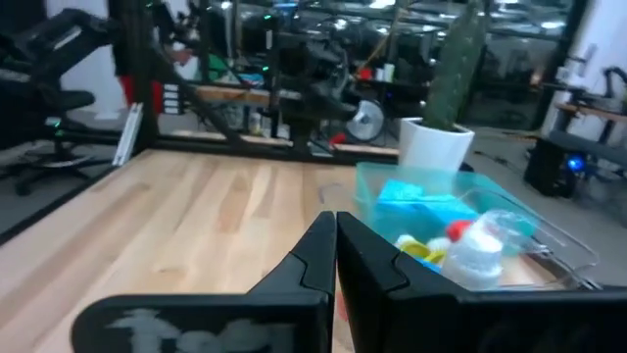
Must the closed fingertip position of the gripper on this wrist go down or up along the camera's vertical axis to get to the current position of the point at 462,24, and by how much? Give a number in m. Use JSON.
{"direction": "up", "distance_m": 0.286}

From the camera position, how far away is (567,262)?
0.449m

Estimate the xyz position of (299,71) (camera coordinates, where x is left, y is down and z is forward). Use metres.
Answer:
(0.023, -0.189, 0.585)

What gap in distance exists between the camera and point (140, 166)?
2.156 feet

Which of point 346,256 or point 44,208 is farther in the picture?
point 44,208

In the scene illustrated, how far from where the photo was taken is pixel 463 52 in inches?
22.67

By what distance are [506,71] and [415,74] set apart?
1392 mm

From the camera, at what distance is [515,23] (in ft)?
15.049

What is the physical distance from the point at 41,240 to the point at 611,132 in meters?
4.626

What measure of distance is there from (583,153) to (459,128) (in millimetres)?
3225

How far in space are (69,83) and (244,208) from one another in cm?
342.5

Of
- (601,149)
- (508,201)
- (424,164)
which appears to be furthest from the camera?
(601,149)

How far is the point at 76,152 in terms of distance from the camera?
2.646m

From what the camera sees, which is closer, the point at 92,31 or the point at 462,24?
the point at 462,24

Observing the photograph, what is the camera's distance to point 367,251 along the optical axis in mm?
80

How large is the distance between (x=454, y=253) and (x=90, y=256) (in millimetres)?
404

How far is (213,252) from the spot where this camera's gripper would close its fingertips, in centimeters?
34.8

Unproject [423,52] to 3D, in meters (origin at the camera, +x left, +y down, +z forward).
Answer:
(-1.642, -1.785, 4.655)

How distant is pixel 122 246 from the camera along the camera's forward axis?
0.405 meters

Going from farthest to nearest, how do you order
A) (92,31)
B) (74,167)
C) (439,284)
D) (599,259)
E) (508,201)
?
1. (74,167)
2. (599,259)
3. (92,31)
4. (508,201)
5. (439,284)

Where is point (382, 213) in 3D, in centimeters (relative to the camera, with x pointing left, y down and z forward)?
(-10.0, 5.5, 45.2)

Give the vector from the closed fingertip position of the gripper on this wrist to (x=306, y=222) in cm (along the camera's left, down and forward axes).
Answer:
(2.0, 5.8, 40.7)

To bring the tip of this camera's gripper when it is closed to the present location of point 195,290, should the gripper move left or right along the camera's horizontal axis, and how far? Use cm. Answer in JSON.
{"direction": "left", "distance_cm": 13.9}

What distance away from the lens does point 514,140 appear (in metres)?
5.171

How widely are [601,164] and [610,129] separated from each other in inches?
23.62

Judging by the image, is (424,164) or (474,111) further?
(474,111)

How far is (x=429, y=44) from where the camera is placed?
4614mm
